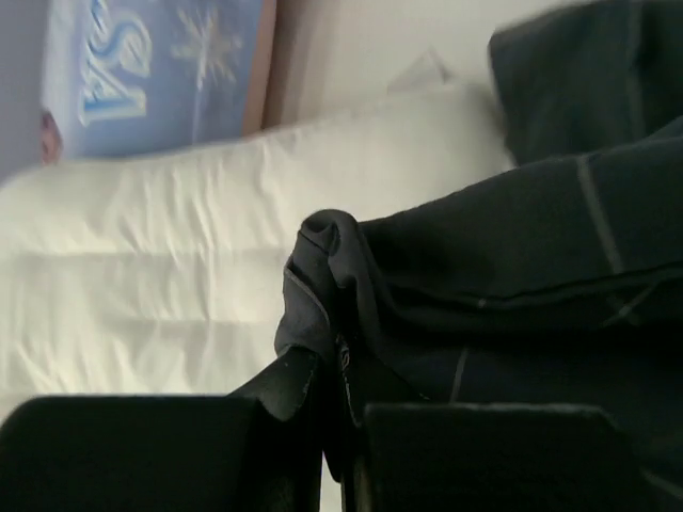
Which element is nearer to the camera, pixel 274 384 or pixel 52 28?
pixel 274 384

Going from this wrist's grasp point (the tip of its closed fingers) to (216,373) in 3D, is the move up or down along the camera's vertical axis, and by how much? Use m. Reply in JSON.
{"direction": "down", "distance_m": 0.069}

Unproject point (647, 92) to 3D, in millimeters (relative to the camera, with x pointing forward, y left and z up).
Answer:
(234, -173, 95)

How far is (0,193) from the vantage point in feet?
1.400

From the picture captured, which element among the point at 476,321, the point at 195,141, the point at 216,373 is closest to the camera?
the point at 476,321

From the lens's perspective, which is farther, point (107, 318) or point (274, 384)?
point (107, 318)

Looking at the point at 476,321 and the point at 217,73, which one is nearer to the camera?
the point at 476,321

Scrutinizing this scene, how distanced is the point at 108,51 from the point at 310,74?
0.213 m

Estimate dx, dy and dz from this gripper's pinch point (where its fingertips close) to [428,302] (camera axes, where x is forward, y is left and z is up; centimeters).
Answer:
(0.1, -3.5, 0.5)

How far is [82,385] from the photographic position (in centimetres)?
35.3

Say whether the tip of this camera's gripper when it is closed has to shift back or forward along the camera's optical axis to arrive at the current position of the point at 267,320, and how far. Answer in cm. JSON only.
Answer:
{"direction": "forward", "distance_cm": 16.9}

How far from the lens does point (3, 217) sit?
16.13 inches

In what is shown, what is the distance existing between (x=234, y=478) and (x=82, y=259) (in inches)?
16.40

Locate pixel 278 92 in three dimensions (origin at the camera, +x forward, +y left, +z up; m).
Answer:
(0.518, 0.079, 0.208)

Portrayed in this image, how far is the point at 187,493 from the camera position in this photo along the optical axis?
2.9 centimetres

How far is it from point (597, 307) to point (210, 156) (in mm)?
321

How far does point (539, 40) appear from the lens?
26.5cm

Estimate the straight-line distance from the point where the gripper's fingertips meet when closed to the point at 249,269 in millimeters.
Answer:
194

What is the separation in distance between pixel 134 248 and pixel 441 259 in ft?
1.025

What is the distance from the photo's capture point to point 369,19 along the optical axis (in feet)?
1.362

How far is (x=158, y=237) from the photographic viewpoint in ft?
1.204

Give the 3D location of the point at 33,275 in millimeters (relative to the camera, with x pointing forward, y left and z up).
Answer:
(388, 289, -15)

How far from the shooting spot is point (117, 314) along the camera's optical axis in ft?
1.198

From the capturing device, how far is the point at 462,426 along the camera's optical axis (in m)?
0.033

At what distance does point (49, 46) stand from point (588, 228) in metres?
0.587

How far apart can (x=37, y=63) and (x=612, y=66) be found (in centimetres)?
81.9

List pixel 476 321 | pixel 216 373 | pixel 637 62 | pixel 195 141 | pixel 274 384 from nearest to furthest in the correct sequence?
pixel 274 384 < pixel 476 321 < pixel 637 62 < pixel 216 373 < pixel 195 141
